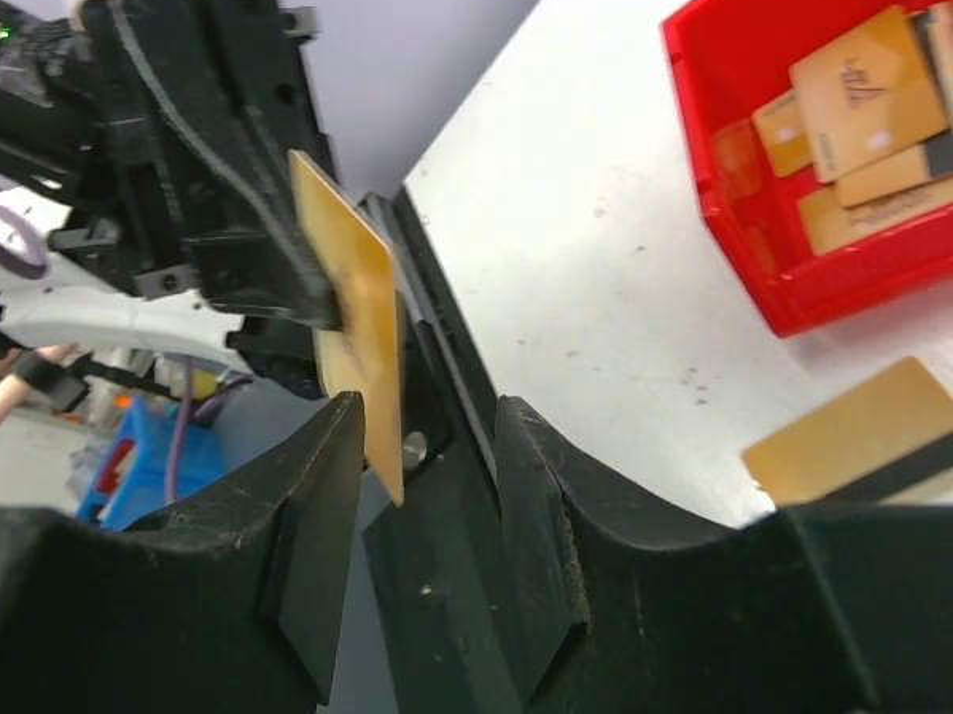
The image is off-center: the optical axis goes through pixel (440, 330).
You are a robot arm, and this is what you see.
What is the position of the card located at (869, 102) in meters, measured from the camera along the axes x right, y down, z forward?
(0.211, -0.112, 0.305)

